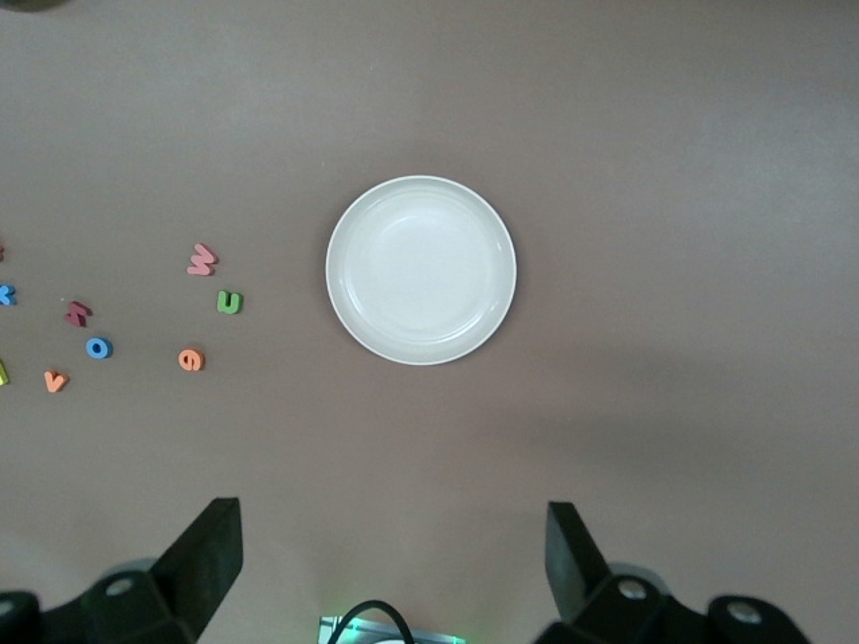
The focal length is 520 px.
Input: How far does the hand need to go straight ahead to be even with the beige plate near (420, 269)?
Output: About 407 mm.
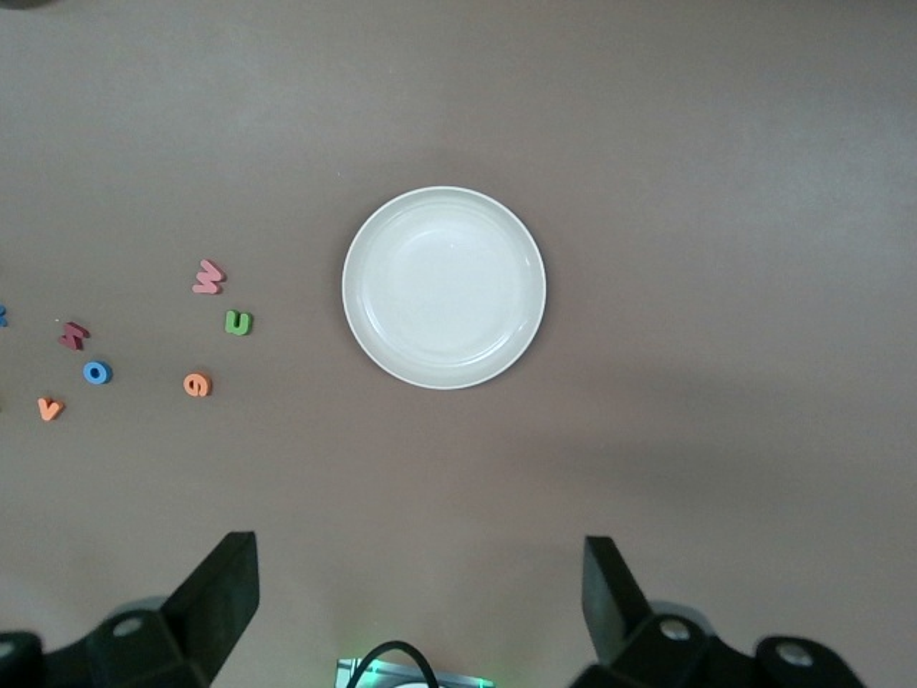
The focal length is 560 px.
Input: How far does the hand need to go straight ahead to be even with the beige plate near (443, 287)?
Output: About 406 mm.
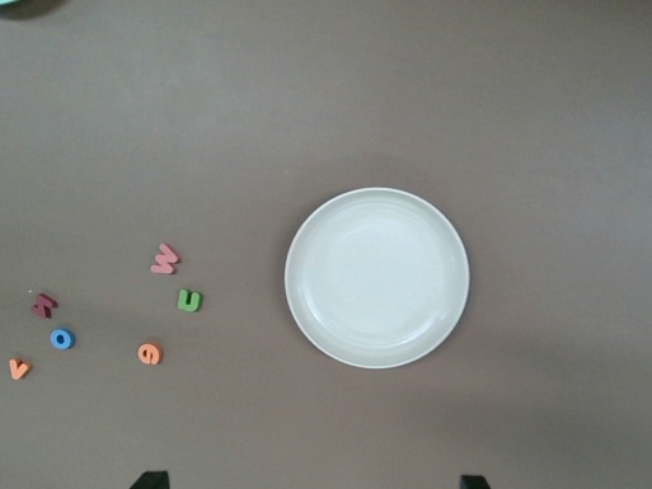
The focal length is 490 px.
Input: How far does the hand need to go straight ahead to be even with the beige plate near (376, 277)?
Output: About 395 mm.
